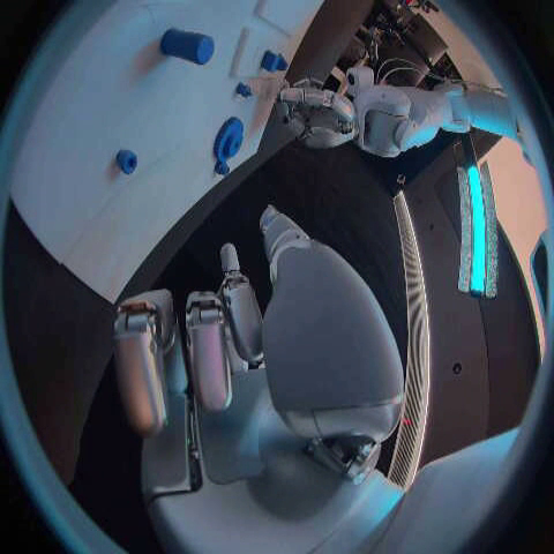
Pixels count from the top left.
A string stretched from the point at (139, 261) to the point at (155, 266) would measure 62 mm.
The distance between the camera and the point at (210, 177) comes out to 232 mm.
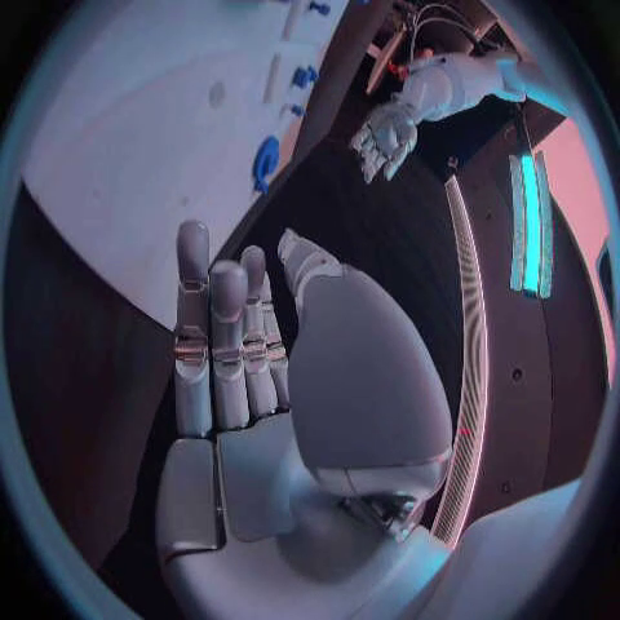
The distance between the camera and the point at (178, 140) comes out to 84 mm.
